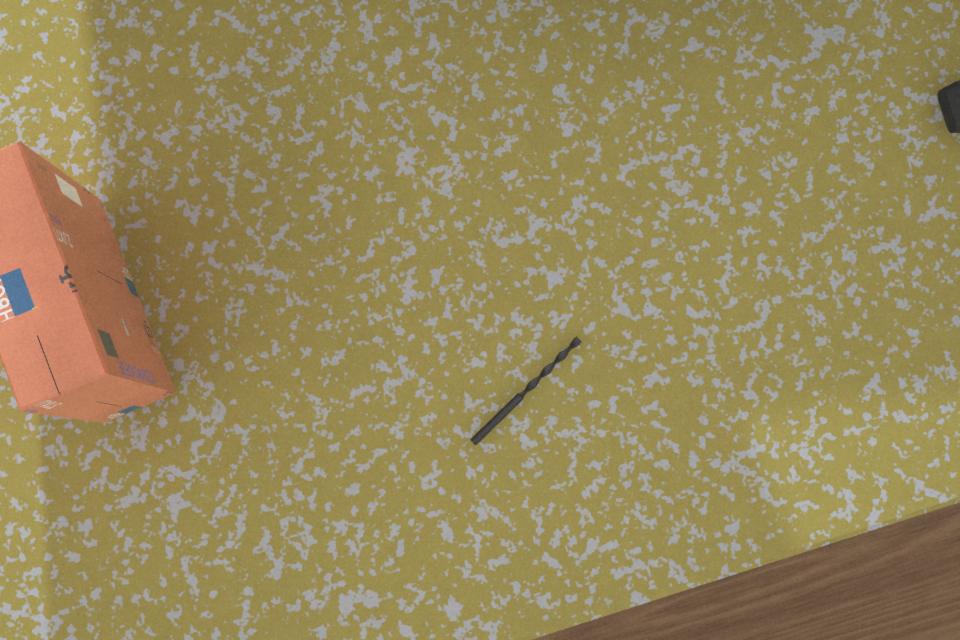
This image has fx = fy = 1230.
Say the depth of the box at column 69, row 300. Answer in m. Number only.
0.369

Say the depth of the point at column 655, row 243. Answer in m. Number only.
0.455

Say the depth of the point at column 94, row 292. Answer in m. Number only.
0.390

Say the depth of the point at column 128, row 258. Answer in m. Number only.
0.455

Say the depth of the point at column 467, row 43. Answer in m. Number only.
0.465

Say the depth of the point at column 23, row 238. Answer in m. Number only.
0.372

